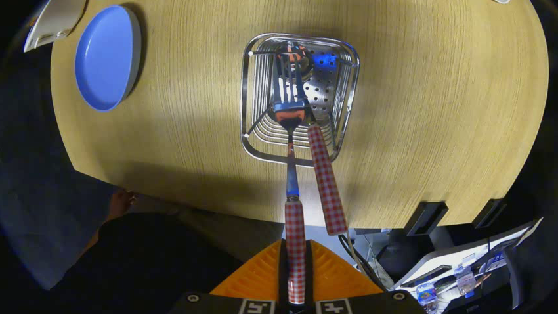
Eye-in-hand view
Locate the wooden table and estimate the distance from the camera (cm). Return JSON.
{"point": [429, 108], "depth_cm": 20}
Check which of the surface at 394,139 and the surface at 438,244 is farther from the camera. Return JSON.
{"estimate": "surface at 438,244"}
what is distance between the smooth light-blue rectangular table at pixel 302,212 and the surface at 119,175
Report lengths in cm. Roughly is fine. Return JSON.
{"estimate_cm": null}
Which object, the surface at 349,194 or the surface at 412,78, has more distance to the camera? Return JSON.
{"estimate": "surface at 349,194"}
